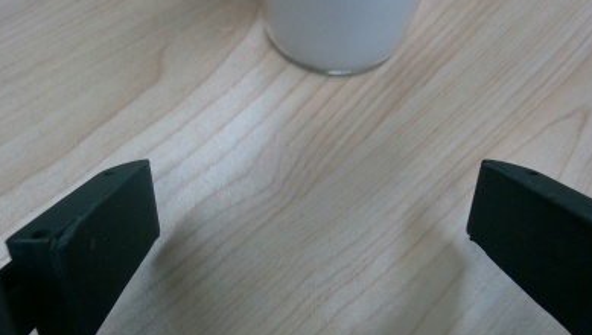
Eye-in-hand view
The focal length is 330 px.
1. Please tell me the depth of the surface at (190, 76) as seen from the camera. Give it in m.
0.144 m.
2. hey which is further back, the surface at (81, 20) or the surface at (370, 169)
The surface at (81, 20).
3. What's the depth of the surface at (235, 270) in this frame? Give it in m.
0.108 m.
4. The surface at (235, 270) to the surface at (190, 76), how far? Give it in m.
0.086 m.
